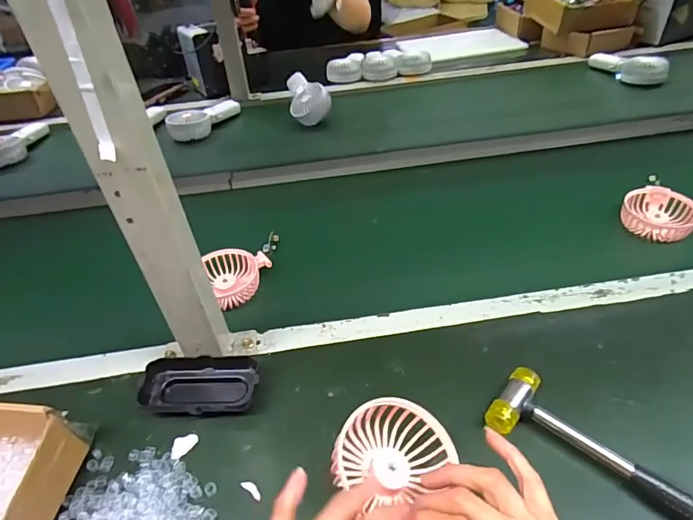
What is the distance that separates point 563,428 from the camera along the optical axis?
14.71 inches

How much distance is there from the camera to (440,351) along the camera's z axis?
18.15 inches

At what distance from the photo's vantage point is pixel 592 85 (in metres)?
1.061

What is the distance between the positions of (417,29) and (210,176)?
176.0 centimetres

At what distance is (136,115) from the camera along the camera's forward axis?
32.4cm

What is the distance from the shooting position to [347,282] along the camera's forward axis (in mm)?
637

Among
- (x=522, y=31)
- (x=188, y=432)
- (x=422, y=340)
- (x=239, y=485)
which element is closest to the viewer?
(x=239, y=485)

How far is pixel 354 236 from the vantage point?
66.9 cm

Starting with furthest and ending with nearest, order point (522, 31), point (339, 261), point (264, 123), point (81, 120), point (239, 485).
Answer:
point (522, 31)
point (264, 123)
point (339, 261)
point (239, 485)
point (81, 120)

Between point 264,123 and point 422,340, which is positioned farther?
point 264,123

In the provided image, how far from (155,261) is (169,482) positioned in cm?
18.4

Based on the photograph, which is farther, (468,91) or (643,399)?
(468,91)

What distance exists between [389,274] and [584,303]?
252 mm

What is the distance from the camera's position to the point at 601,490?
1.140ft

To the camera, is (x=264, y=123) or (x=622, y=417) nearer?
(x=622, y=417)

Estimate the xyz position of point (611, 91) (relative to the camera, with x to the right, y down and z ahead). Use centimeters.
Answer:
(62.0, -39.5, 105.0)

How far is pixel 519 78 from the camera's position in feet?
3.563

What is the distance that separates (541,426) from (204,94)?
3.429ft

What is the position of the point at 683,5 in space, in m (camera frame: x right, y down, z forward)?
(0.814, -0.614, 1.081)

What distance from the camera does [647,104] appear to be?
3.403 ft

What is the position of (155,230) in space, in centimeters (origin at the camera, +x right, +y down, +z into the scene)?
(-15.5, -2.4, 36.4)

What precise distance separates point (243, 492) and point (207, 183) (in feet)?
1.742

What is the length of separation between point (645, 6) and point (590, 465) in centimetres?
119.2
